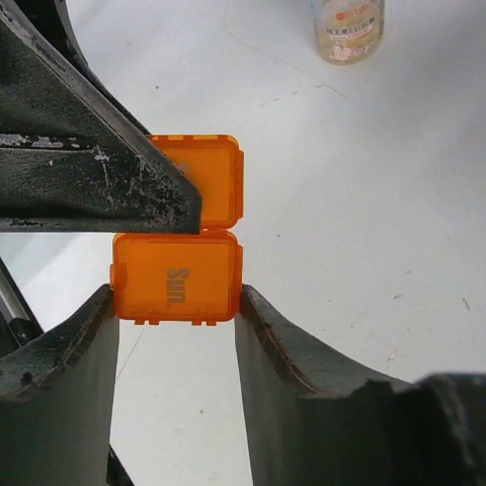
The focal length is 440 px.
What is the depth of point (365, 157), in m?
0.31
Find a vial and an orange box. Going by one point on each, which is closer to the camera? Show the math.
Vial: at (342, 39), depth ≈ 31.9 cm
Orange box: at (175, 270), depth ≈ 13.1 cm
Comparison: 13.1 < 31.9
Closer to the camera: orange box
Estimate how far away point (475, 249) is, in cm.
26.9
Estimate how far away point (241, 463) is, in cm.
28.2
